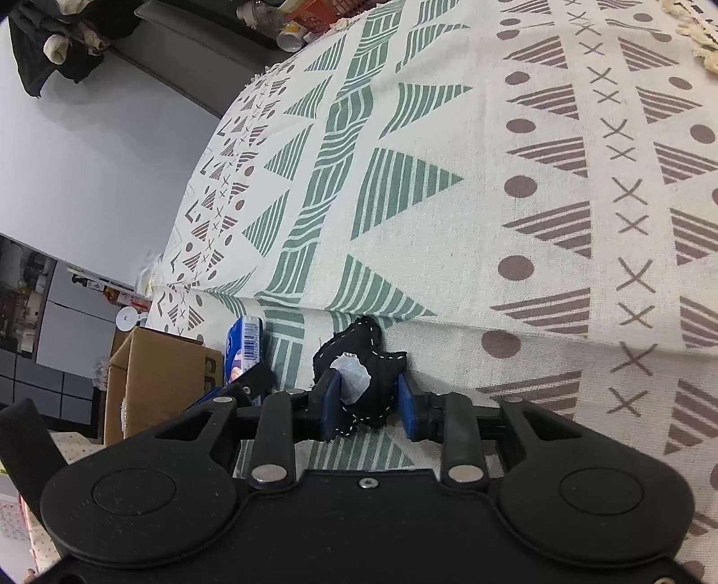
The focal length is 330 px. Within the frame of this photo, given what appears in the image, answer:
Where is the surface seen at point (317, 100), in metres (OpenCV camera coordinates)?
(-0.056, -0.219, 0.328)

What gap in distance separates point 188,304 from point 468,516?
410mm

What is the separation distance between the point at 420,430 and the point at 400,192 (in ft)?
0.490

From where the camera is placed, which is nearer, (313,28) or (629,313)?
(629,313)

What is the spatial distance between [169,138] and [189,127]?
0.121 meters

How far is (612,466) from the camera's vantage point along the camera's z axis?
0.048 m

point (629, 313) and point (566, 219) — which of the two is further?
point (566, 219)

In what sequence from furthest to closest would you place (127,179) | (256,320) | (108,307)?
1. (108,307)
2. (127,179)
3. (256,320)

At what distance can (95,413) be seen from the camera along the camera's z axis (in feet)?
7.065

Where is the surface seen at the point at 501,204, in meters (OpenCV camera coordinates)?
(0.071, -0.049, 0.164)

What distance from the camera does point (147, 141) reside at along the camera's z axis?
1.134 meters

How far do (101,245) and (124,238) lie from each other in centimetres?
10.9

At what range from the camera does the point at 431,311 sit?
167 millimetres

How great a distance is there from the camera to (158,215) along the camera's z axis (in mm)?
1236

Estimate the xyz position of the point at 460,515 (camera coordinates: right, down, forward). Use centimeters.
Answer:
(1.5, 3.7, 4.6)

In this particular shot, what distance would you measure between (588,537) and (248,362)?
0.224 meters

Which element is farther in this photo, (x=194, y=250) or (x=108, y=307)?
(x=108, y=307)

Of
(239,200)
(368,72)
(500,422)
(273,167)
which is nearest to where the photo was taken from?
(500,422)

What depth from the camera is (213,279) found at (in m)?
0.346

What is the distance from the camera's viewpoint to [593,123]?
142 millimetres

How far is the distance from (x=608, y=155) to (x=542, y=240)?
0.218ft

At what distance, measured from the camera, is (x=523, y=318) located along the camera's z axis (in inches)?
5.49

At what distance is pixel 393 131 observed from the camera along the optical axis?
0.742ft
